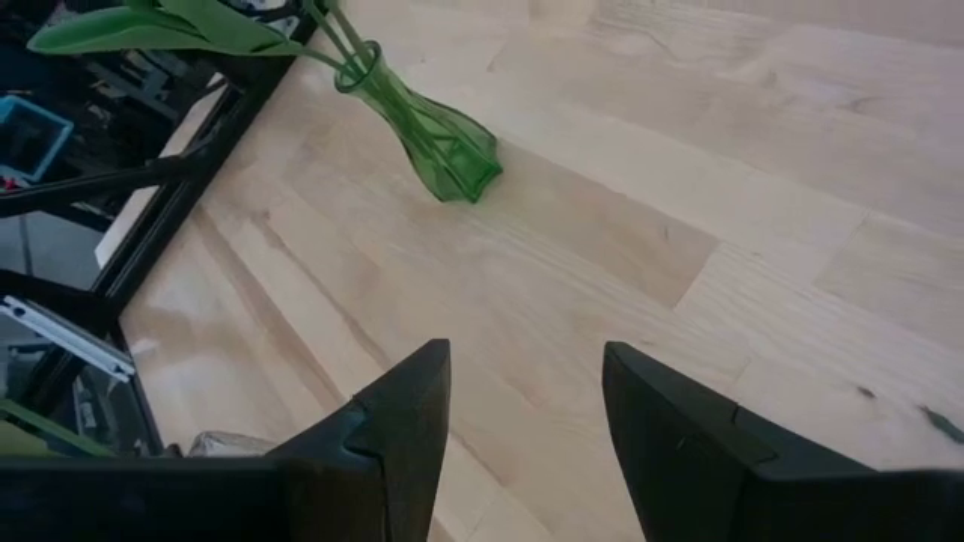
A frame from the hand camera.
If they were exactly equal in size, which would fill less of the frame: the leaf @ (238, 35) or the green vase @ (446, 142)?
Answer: the green vase
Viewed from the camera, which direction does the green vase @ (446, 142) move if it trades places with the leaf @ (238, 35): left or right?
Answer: left
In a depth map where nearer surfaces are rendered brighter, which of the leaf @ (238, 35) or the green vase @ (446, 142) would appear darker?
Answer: the green vase
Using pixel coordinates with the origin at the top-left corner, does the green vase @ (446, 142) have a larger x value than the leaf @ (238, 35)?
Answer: yes
